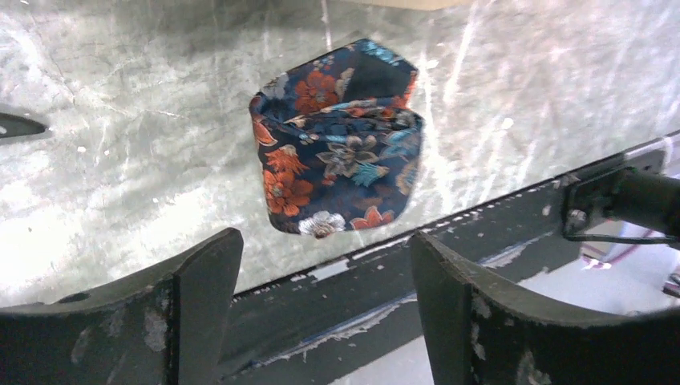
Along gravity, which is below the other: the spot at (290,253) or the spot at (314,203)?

the spot at (290,253)

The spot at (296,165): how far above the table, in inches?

about 1.8 inches

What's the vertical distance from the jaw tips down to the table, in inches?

about 3.7 inches

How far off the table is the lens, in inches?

about 8.6 inches

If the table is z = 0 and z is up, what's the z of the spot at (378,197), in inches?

about 2.2 inches

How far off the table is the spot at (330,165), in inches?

about 2.1 inches

